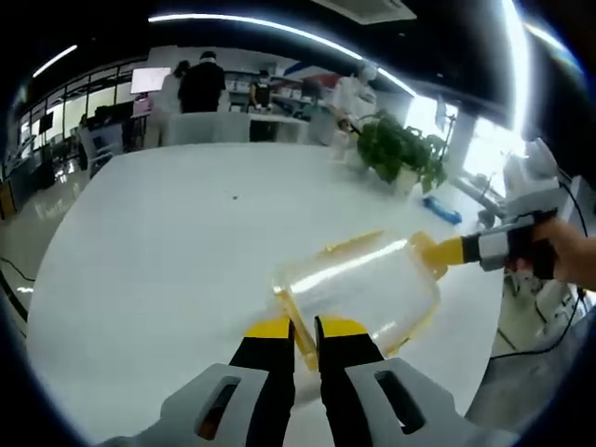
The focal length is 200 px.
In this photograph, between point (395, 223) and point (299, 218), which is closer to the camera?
point (299, 218)

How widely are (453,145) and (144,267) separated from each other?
16.562 ft

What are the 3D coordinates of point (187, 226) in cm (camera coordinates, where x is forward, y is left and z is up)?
(30.9, 20.7, -0.4)

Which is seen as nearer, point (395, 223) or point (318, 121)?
point (395, 223)

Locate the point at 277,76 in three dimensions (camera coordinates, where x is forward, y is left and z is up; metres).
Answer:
(3.754, 0.615, 3.562)

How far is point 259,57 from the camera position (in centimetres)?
327.2

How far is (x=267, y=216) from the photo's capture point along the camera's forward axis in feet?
1.273

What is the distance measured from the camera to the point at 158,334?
0.149 meters

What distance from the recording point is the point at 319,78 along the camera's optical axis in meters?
4.205

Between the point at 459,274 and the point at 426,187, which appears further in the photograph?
the point at 426,187

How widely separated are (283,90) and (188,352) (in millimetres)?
5213

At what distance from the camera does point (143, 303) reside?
17.1 cm

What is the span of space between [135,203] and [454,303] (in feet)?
2.291

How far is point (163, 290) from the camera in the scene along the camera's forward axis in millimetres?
198

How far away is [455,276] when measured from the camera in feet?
1.101

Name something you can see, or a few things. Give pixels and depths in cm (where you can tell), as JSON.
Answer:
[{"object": "clear plastic food container", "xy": [358, 284]}, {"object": "white table", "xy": [158, 250], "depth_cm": 24.7}]

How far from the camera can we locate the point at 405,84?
3491mm

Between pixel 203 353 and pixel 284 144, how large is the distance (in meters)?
1.026
